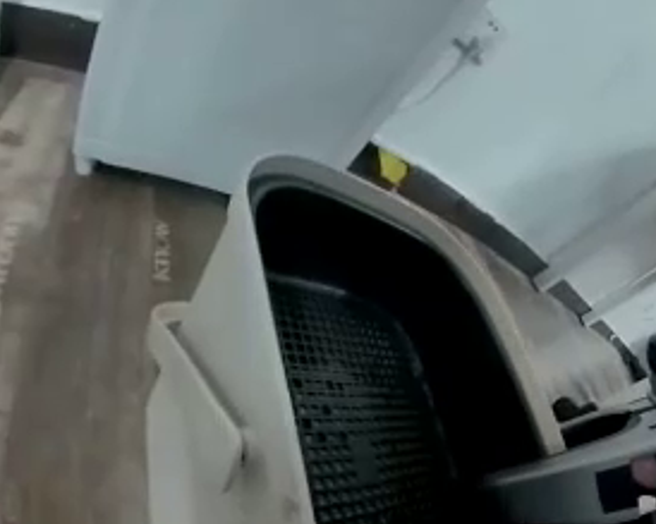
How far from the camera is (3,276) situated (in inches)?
8.77

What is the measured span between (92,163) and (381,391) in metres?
0.36

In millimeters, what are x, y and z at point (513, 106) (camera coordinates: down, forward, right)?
(-357, 801, 410)

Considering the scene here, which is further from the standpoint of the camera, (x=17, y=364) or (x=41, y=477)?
(x=17, y=364)

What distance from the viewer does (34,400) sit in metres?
0.18

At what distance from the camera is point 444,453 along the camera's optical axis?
17.8 centimetres

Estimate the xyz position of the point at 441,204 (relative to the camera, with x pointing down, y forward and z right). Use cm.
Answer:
(-14.9, 93.8, 28.3)

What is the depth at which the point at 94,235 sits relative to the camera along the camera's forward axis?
0.30 meters

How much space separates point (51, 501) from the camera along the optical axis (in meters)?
0.15

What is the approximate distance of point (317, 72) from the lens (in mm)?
350

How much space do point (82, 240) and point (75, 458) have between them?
196 millimetres

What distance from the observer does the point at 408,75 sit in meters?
0.38

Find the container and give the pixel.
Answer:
(252,474)

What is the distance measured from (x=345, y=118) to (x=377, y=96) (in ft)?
0.13

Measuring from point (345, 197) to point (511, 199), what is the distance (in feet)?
3.16

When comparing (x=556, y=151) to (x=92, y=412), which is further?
(x=556, y=151)

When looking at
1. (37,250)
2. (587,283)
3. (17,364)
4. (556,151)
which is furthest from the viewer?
(587,283)

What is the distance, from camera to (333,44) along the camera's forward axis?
332 mm
